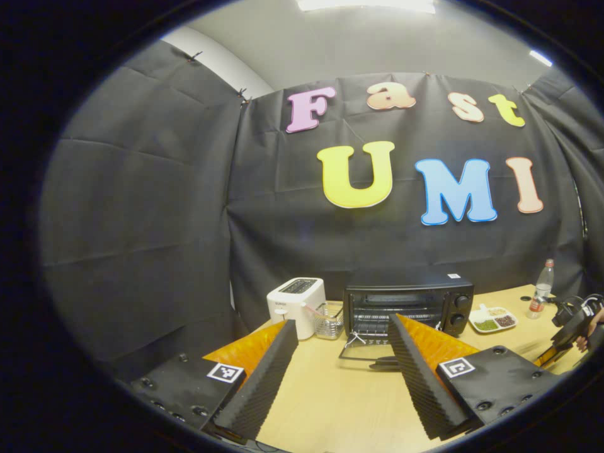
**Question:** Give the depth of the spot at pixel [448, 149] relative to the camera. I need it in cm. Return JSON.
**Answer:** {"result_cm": 67.0}

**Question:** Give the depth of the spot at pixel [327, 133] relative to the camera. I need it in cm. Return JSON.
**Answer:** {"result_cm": 90.8}

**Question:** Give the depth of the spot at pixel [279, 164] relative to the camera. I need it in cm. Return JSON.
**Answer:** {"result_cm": 99.5}

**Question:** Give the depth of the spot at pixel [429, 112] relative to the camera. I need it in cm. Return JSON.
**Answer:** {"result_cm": 69.7}

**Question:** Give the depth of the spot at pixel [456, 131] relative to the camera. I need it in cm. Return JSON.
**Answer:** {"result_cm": 64.3}

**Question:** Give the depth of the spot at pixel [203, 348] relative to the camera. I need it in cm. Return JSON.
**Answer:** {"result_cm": 70.1}

